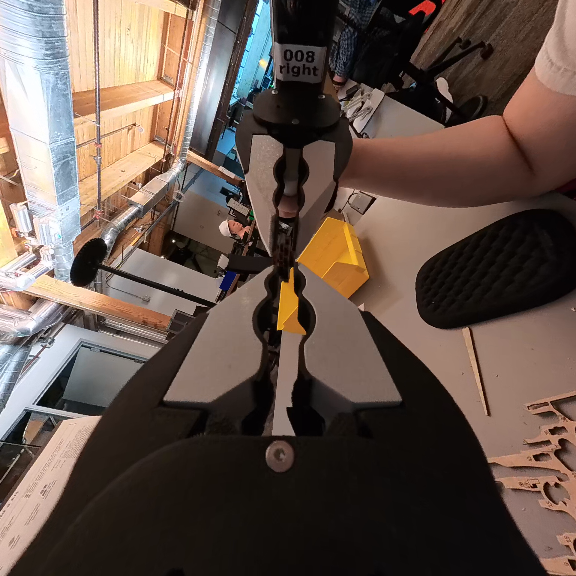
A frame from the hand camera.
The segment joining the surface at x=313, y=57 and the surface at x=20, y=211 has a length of 327 centimetres.
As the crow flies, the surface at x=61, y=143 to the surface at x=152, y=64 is 376 centimetres.
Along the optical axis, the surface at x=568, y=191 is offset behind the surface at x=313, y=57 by 10 centimetres.
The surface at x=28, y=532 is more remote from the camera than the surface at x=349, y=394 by 31 centimetres.
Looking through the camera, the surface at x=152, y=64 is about 445 centimetres away.
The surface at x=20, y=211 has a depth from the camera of 223 centimetres.
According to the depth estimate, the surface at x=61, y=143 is 207 centimetres from the camera.
